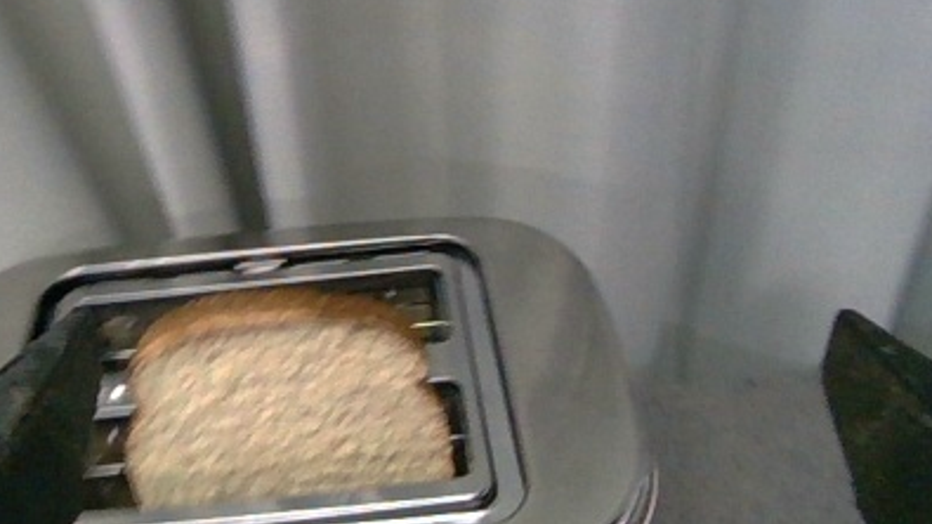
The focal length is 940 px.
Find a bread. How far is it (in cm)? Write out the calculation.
Position in the image: (293, 404)
Edges: (136, 406), (427, 380)
Size in pixels = √((427 − 136)² + (406 − 380)²) = 292 px
Actual size ≈ 10.0 cm
Distance from the camera = focal length × actual size ÷ size in pixels = 940 × 10.0 ÷ 292 = 32.2 cm
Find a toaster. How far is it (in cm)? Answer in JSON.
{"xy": [558, 418], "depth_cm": 30.5}
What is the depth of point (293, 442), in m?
0.303
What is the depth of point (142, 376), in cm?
33.3
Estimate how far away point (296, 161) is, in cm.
43.2
